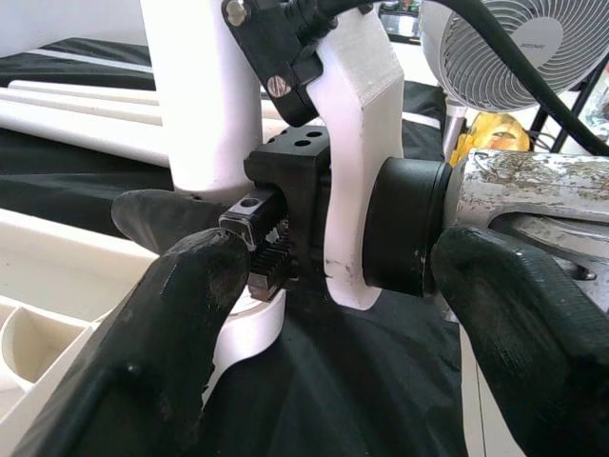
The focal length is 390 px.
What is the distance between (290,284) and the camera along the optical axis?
14.3 centimetres

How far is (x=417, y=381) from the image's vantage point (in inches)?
8.70

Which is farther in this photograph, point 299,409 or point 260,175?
point 299,409

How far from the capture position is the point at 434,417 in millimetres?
204

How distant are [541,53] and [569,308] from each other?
0.527 m

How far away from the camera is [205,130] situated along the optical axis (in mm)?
138

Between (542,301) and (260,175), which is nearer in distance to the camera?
(542,301)

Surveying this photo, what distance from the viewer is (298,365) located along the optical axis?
22.4 cm

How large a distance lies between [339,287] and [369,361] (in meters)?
0.124

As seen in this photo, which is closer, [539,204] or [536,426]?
[536,426]

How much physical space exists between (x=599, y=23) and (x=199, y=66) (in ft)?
1.674

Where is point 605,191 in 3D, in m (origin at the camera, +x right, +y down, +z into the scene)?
(0.074, -0.009, 0.093)

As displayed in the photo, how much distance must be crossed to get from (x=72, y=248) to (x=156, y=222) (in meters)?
0.127

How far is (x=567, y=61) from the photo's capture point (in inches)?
18.27

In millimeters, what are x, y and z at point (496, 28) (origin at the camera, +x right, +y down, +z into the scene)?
(54, -57, 108)

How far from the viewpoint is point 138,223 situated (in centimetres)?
16.7

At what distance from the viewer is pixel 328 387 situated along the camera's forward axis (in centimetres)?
21.4
